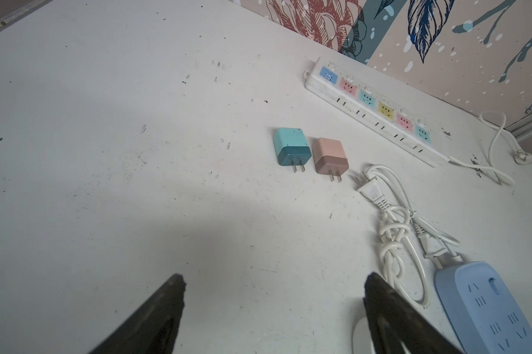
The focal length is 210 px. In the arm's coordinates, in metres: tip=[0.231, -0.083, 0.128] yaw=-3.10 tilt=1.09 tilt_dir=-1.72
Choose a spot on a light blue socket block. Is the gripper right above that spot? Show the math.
Light blue socket block: pixel (488, 319)
Spot straight below the gripper: (224, 299)
Gap right in the image ≈ 0.296 m
Gap up in the image ≈ -0.019 m
Image right, in the arm's axes = (cos(yaw), sin(yaw)) = (cos(-3.10), sin(-3.10)) = (-0.999, -0.042)
Image up, in the arm's axes = (-sin(yaw), cos(yaw)) = (0.042, -0.999)
Move = gap right × image right + gap up × image up = 0.296 × (-0.999, -0.042) + (-0.019) × (0.042, -0.999) = (-0.297, 0.007) m
Target = tip + move = (0.231, -0.083) + (-0.297, 0.007) = (-0.066, -0.076) m
Length of the move = √((-0.297)² + 0.007²) = 0.297 m
Lined up (within 0.02 m)? 0.297 ≥ 0.02, so no
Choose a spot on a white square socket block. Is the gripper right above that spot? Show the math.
White square socket block: pixel (337, 86)
Spot straight below the gripper: (224, 299)
Gap right in the image ≈ 0.162 m
Gap up in the image ≈ 0.310 m
Image right, in the arm's axes = (cos(yaw), sin(yaw)) = (cos(-3.10), sin(-3.10)) = (-0.999, -0.042)
Image up, in the arm's axes = (-sin(yaw), cos(yaw)) = (0.042, -0.999)
Move = gap right × image right + gap up × image up = 0.162 × (-0.999, -0.042) + 0.310 × (0.042, -0.999) = (-0.149, -0.316) m
Target = tip + move = (0.231, -0.083) + (-0.149, -0.316) = (0.082, -0.399) m
Length of the move = √((-0.149)² + (-0.316)²) = 0.349 m
Lined up (within 0.02 m)? 0.349 ≥ 0.02, so no
